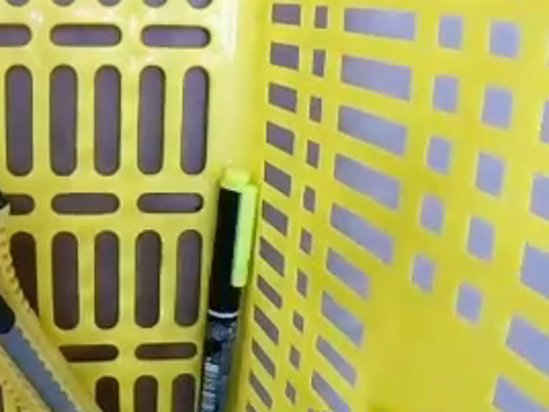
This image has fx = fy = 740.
[INFO] the bright yellow latticed plastic basket located at (496, 160) to the point at (369, 396) straight line: 71 mm
[INFO] the bright yellow latticed plastic basket located at (496, 160) depth: 125 mm
[INFO] less depth (the point at (375, 392) vs the point at (179, 404)): the point at (375, 392)
[INFO] which nearer the point at (363, 292) or the point at (37, 380): the point at (363, 292)
